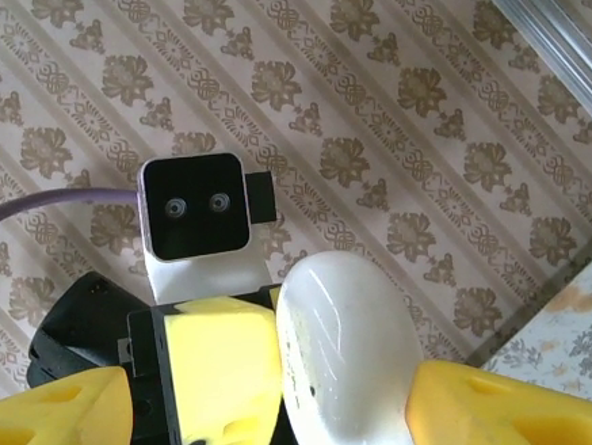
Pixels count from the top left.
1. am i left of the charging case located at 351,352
Yes.
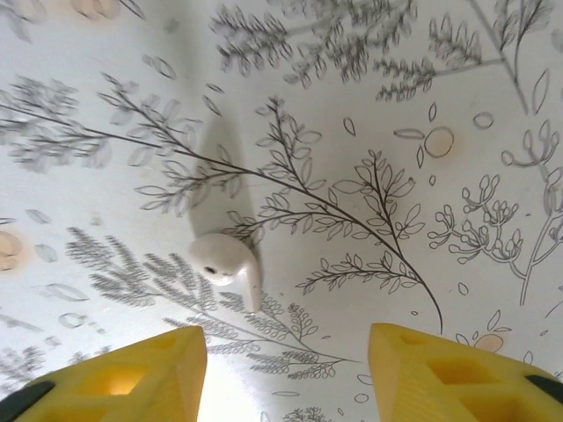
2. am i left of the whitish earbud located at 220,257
No.
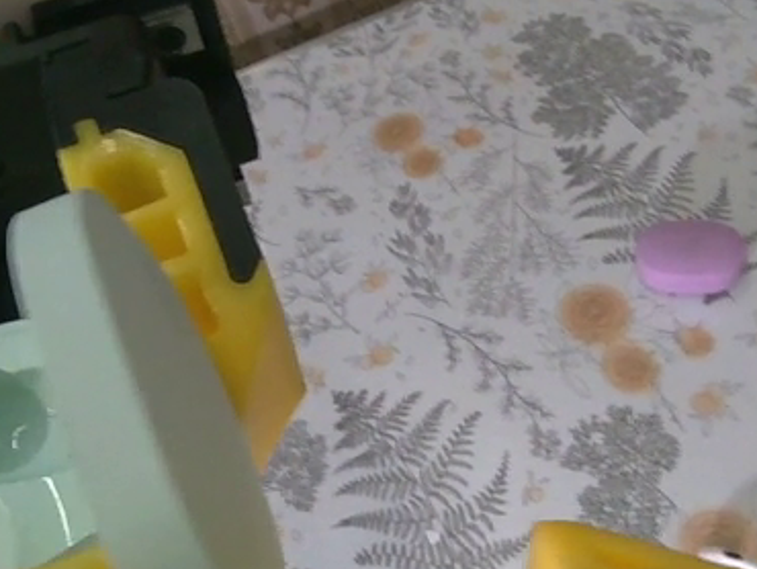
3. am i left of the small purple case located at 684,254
Yes.
